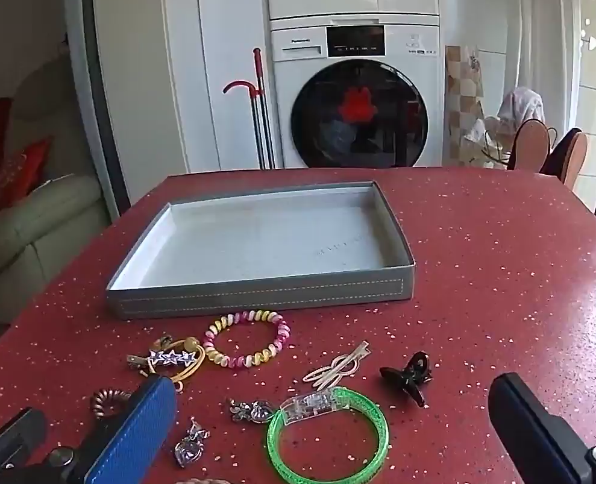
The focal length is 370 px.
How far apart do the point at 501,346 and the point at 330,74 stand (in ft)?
3.816

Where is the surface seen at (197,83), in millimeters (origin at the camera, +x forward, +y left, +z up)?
(1212, 365, 569)

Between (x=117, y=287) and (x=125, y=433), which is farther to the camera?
(x=117, y=287)

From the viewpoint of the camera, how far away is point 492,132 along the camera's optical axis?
3.268ft

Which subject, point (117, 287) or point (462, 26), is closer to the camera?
point (117, 287)

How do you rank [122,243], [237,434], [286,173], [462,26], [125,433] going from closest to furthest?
[125,433], [237,434], [122,243], [286,173], [462,26]

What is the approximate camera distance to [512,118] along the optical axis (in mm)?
930

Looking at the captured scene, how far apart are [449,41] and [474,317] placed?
1334 millimetres

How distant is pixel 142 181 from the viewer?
1.194 meters

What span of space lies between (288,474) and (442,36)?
133.8 centimetres

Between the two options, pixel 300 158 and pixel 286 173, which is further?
pixel 300 158

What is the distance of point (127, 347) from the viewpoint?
30.2cm

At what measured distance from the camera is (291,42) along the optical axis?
1166mm

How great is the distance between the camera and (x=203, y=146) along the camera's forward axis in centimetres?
129.4

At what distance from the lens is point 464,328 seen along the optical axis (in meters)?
0.278

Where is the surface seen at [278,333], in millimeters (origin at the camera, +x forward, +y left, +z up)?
(293, 16, -73)

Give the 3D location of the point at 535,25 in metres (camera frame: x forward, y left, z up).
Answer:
(0.857, -0.733, 0.723)

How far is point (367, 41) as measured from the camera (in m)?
1.127

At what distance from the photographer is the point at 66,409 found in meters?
0.240

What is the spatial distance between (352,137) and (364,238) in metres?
0.978

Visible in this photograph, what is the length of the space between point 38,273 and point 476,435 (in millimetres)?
1200

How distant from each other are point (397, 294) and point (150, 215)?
420 mm

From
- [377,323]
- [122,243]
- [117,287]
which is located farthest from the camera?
[122,243]
